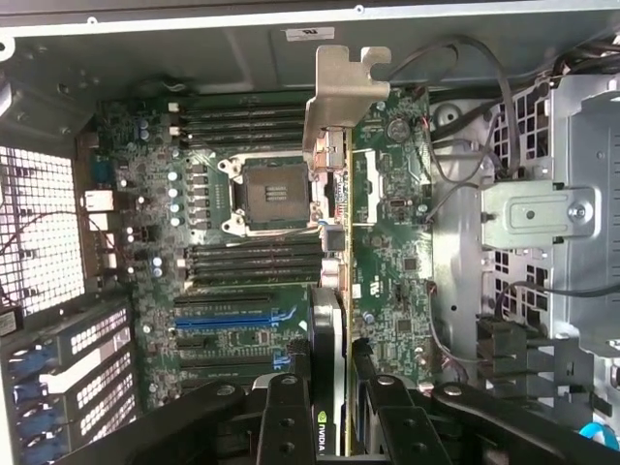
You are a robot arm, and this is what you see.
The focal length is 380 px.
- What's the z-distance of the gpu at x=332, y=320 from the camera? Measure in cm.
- 13.9 centimeters
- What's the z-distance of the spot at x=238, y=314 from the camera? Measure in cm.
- 35.9 centimeters
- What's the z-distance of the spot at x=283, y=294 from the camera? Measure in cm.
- 35.9 centimeters
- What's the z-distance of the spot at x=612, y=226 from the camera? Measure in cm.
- 28.1 centimeters
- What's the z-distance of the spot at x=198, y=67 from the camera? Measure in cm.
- 28.7 centimeters
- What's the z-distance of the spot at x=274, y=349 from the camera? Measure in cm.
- 36.3 centimeters
